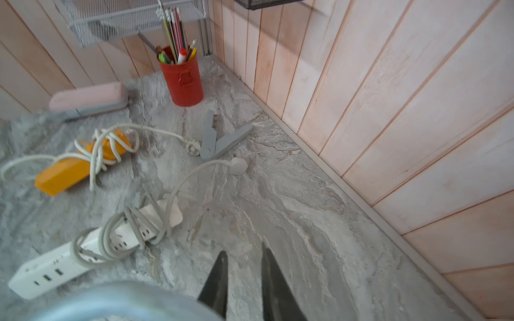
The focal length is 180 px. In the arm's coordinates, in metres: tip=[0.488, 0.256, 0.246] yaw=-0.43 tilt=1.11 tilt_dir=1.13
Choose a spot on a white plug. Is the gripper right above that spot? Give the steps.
White plug: pixel (238, 167)
Spot straight below the gripper: (242, 288)
Offset right in the picture ≈ -0.015 m
Offset up in the picture ≈ 0.197 m
Picture right, in the arm's axes = (cos(yaw), sin(yaw)) = (cos(-0.43), sin(-0.43)) = (0.909, -0.417)
Picture up, in the arm's axes = (-sin(yaw), cos(yaw)) = (0.417, 0.909)
Move = offset right × picture right + offset up × picture up = -0.015 × (0.909, -0.417) + 0.197 × (0.417, 0.909) = (0.069, 0.185) m
Target = tip + move = (0.488, 0.256) + (0.069, 0.185) = (0.557, 0.441) m
Length of the move = √(0.069² + 0.185²) = 0.197 m
Lined up (within 0.02 m)? 0.197 ≥ 0.02, so no
